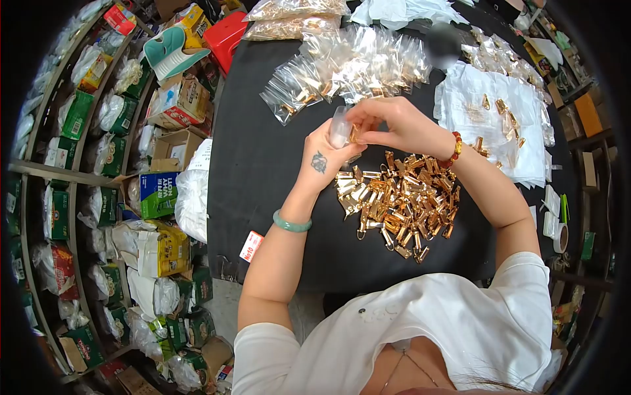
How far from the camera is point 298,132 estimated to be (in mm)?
359

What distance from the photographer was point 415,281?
0.23 m

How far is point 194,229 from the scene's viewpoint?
412 mm

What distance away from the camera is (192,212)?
1.318ft

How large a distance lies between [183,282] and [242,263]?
0.80 metres

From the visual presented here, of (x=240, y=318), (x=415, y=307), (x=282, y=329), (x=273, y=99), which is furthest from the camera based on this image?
(x=273, y=99)

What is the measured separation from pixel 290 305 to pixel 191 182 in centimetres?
92.7

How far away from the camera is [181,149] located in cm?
109.5

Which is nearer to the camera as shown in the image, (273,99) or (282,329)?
(282,329)

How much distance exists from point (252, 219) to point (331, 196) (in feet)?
0.48

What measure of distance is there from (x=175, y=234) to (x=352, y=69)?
3.300 feet

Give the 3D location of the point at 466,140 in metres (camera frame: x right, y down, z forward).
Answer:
(0.303, -0.132, 0.305)

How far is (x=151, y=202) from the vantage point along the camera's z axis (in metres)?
0.73

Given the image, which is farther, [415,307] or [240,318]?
[240,318]

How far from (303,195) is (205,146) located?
31.1cm

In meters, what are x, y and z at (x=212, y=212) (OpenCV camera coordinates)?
(-0.199, 0.012, 0.356)

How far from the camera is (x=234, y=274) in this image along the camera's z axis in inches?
13.75

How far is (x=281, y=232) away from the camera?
0.946ft

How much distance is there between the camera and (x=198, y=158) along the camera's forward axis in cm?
41.4

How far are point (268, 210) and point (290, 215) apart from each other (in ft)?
0.25

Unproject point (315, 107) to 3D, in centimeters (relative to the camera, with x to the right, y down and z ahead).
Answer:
(0.1, -19.1, 35.8)

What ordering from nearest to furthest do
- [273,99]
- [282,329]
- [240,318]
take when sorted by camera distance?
[282,329] → [240,318] → [273,99]

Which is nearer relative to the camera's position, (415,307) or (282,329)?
(415,307)
